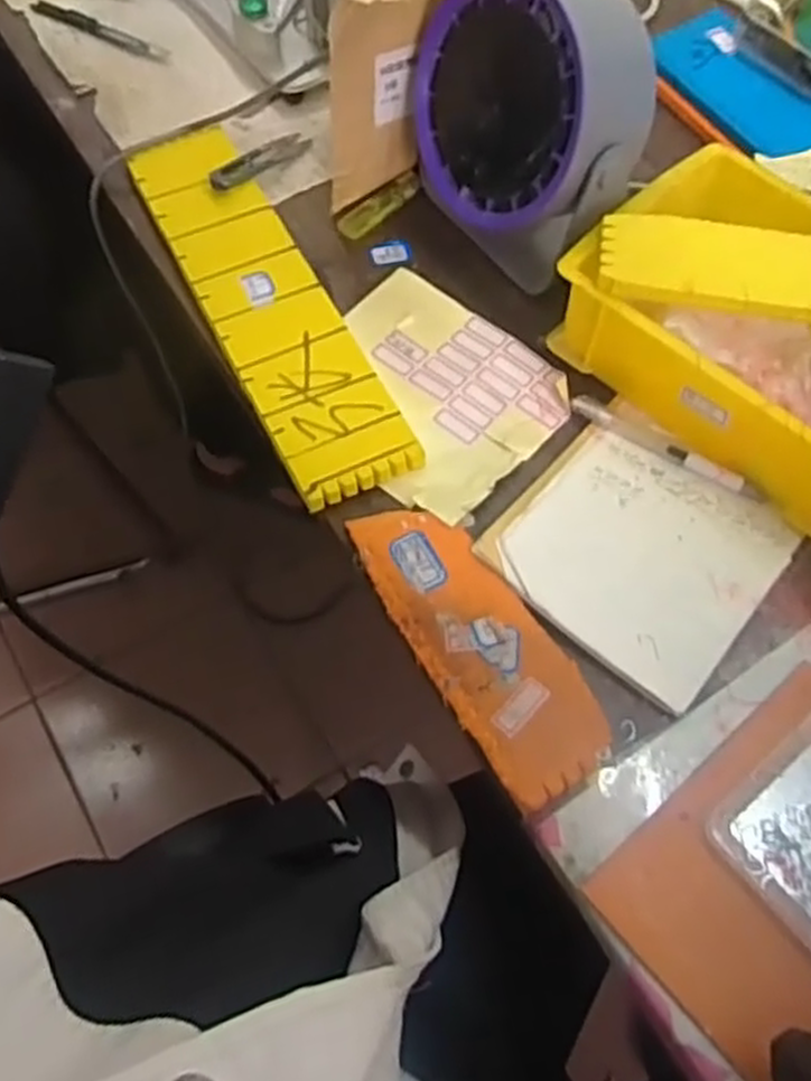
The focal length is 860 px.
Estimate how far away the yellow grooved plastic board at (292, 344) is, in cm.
60.7
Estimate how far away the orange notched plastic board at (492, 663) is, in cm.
49.3
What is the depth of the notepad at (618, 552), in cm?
51.9
